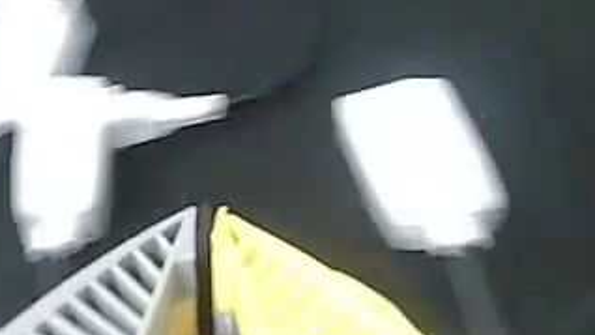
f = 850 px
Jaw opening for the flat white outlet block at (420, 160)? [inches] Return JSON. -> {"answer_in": 1.7}
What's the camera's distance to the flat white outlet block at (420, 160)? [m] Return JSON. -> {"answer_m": 0.247}
